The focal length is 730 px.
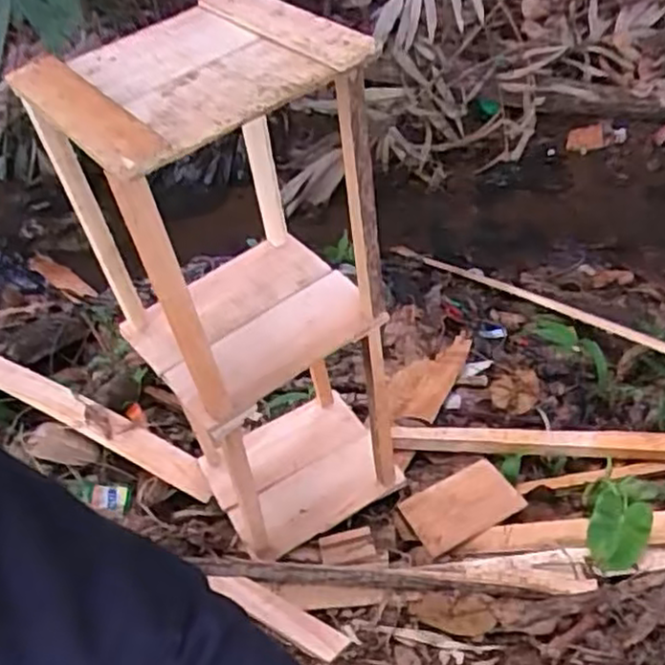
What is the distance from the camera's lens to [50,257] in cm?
199.1

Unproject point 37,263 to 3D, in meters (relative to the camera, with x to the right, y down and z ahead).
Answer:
(-0.785, -0.183, 1.955)

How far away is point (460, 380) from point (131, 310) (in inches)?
23.94

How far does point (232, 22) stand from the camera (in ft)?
2.243

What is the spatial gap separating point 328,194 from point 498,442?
0.996m

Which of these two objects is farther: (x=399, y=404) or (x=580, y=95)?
(x=580, y=95)

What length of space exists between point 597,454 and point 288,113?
1.605m

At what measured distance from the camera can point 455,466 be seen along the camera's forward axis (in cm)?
109.8

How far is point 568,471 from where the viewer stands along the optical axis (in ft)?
3.573

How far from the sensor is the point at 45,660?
0.930ft

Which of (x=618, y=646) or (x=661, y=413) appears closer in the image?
(x=618, y=646)

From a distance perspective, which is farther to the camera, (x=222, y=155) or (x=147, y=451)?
(x=222, y=155)

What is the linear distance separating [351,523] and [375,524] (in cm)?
3.4

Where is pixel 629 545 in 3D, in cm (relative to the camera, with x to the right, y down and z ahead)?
(36.1, 26.0, 86.9)

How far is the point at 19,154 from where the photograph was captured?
2421 millimetres

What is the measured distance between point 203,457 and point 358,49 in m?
0.695

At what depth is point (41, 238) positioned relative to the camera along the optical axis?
2.117m

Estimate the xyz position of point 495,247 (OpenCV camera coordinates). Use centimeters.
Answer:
(37.5, -19.6, 167.2)

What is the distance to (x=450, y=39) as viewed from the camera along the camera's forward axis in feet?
7.048

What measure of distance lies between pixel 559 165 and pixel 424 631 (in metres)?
1.475

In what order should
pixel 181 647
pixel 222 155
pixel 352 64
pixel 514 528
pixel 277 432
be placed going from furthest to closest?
pixel 222 155, pixel 277 432, pixel 514 528, pixel 352 64, pixel 181 647

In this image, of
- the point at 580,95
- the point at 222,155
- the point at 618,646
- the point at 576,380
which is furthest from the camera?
the point at 222,155

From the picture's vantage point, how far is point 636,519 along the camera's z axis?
2.878 ft
